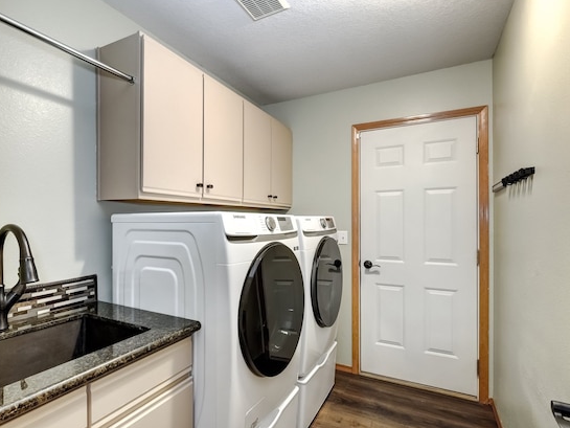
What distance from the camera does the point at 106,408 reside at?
2.97ft

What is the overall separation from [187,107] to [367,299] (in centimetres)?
204

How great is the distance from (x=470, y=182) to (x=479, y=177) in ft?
0.22

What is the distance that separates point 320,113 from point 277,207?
955 millimetres

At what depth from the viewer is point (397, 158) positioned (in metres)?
2.56

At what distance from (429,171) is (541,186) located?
1239 mm

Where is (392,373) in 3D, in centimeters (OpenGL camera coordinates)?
(87, -129, -254)

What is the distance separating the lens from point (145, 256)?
139cm

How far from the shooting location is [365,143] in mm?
2677

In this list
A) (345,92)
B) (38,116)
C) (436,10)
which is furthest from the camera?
(345,92)

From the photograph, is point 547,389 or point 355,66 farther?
point 355,66

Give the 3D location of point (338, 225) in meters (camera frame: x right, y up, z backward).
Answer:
(0.46, -0.10, -2.75)

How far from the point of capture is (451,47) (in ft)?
6.98

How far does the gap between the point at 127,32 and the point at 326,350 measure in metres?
2.37

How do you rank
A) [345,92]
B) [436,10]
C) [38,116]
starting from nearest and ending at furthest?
1. [38,116]
2. [436,10]
3. [345,92]

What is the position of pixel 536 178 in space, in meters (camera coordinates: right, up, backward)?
(1.02, 0.14, -1.31)

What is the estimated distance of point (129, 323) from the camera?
123 centimetres

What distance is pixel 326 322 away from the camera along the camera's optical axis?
2.03m

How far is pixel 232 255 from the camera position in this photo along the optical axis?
1186 millimetres

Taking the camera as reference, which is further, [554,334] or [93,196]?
[93,196]

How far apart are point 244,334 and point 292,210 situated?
6.14 ft

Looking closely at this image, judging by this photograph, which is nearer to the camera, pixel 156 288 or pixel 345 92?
pixel 156 288

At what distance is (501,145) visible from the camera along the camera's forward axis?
79.4 inches
